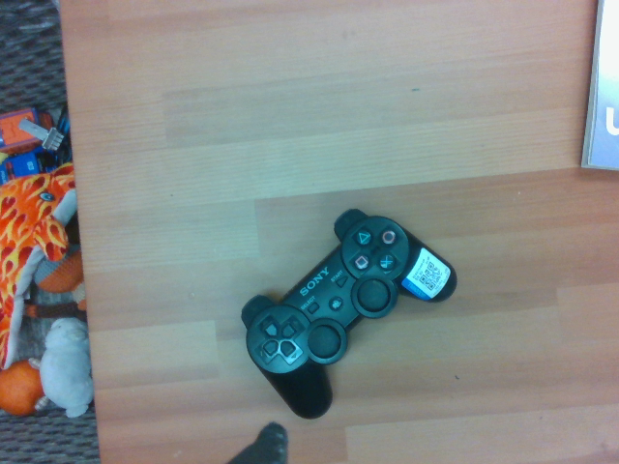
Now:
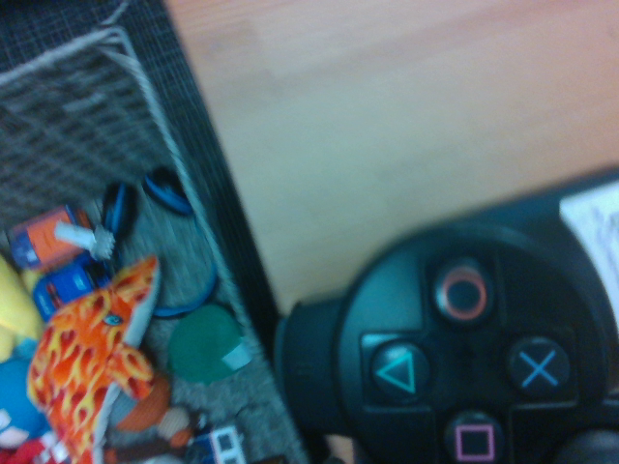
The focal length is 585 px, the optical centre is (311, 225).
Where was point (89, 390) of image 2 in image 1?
[17, 247]
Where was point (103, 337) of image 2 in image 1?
[36, 208]
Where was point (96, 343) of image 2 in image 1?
[29, 211]
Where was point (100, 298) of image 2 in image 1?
[41, 178]
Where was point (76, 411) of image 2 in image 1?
[4, 262]
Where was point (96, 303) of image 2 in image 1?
[36, 181]
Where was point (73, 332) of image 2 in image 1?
[13, 198]
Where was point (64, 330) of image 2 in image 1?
[7, 196]
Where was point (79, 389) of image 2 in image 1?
[9, 245]
